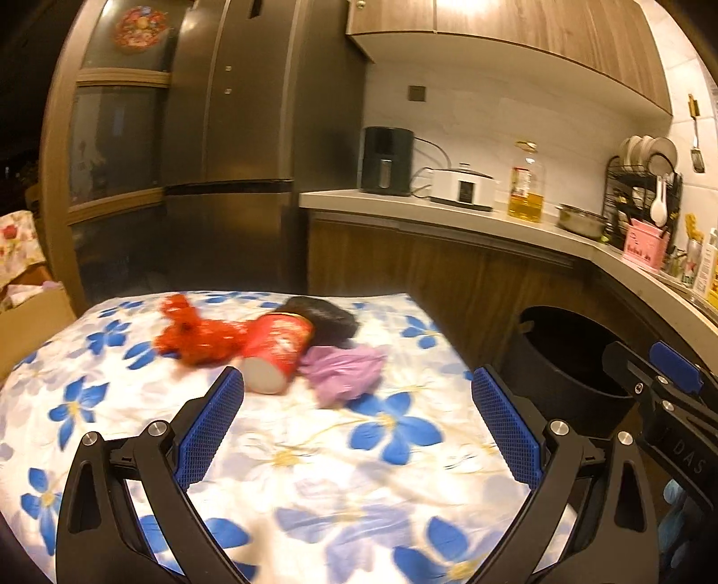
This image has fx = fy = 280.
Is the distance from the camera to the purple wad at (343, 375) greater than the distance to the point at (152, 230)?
No.

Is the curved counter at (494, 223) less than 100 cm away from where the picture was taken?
Yes.

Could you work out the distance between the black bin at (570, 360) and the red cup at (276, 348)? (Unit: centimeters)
I'd say 46.0 cm.

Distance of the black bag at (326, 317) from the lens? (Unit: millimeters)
Depth: 330 mm.

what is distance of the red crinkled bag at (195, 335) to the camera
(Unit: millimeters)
272 mm, roughly.

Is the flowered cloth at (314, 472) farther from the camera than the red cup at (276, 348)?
No.

